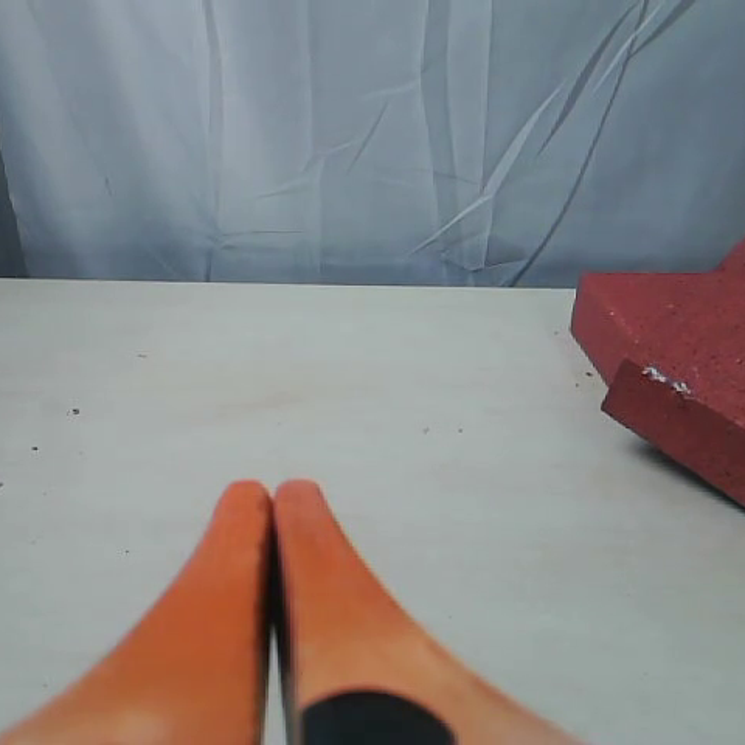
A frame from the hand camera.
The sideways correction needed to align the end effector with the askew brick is 25.6 cm right.
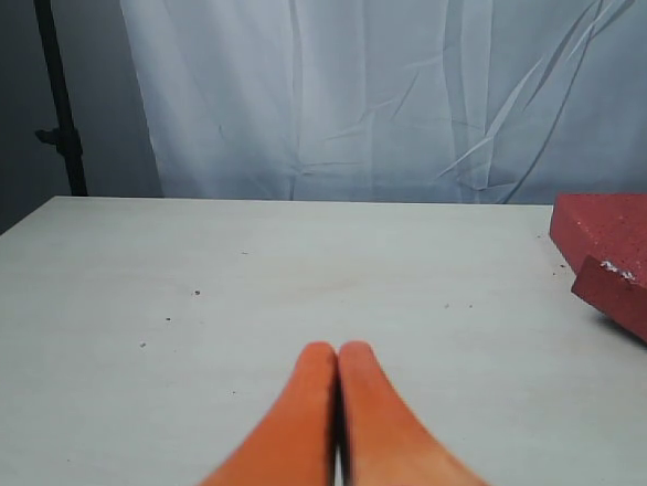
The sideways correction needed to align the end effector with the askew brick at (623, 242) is 25.5 cm right.
